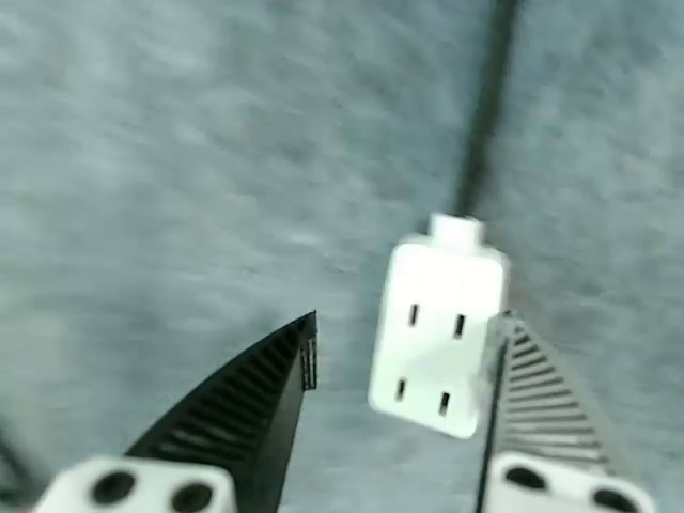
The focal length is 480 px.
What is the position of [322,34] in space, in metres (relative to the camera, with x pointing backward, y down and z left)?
(-0.120, -0.055, 0.005)

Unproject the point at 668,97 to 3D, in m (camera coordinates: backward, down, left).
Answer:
(-0.117, -0.038, -0.079)

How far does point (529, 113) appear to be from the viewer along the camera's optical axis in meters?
0.122

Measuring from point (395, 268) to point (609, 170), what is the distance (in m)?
0.060

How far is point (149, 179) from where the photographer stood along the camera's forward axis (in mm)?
140

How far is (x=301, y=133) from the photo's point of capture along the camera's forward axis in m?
0.130

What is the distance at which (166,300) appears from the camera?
0.511ft

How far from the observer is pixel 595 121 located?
0.121m

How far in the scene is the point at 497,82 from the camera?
0.394 ft

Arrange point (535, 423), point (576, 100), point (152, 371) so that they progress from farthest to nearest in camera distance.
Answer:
point (152, 371) → point (576, 100) → point (535, 423)

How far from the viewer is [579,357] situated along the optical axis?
0.146m

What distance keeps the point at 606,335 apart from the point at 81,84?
0.539 ft

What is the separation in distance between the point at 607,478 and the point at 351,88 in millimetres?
100

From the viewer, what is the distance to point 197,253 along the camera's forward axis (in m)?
0.148

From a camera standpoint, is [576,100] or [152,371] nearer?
[576,100]

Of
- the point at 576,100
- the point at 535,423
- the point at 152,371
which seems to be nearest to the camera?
the point at 535,423

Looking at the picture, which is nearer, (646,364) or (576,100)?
(576,100)

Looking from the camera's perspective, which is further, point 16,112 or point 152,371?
point 152,371

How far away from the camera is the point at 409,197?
134mm

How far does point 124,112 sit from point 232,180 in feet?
0.112

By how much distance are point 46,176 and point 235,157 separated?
5.9 centimetres

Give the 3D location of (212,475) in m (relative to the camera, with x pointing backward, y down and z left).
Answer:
(-0.075, 0.034, 0.020)
